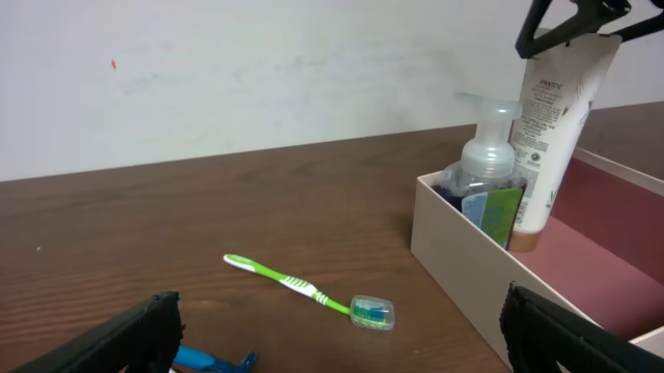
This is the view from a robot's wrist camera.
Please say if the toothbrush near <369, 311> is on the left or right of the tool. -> right
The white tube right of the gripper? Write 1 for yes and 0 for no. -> 1
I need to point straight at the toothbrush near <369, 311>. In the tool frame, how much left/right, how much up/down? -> 3.0 cm right, 14.3 cm down
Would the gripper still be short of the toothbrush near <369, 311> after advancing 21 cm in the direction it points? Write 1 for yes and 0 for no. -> 0
